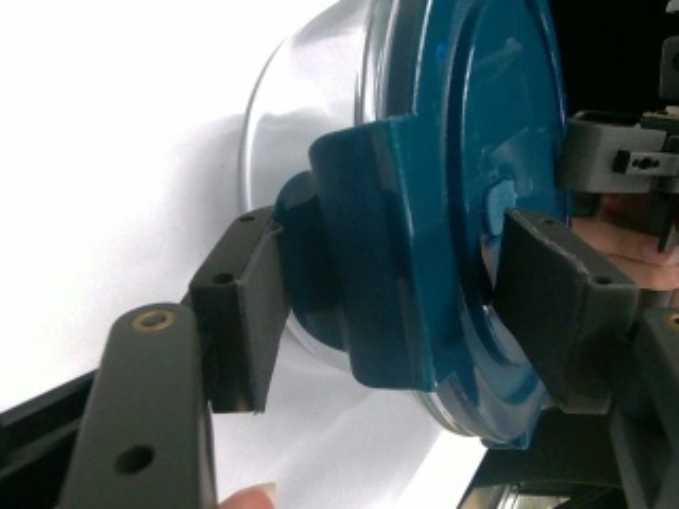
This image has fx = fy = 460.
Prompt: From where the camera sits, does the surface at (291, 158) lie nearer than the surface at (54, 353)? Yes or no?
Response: No.

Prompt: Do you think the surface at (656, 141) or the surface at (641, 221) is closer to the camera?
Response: The surface at (656, 141).

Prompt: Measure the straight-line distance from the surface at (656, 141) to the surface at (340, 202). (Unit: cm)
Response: 14.6cm.

